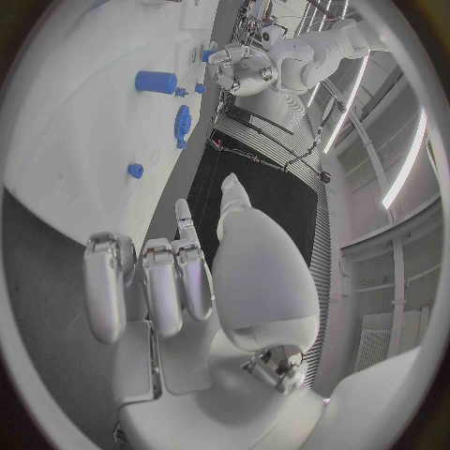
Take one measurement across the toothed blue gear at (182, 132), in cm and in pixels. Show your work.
Actual size ≈ 7.9 cm
Edge pixels: (182, 105), (182, 148)
Apparent size = 148 - 105 = 43 px
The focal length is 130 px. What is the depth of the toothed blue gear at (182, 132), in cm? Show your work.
Distance = focal length * actual size / apparent size = 130 * 7.9 / 43 = 23.9 cm
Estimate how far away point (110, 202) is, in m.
0.096
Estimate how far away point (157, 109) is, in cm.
12.8
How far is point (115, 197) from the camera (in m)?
0.103
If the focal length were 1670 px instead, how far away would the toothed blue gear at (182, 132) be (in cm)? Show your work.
Distance = focal length * actual size / apparent size = 1670 * 7.9 / 43 = 306.8 cm
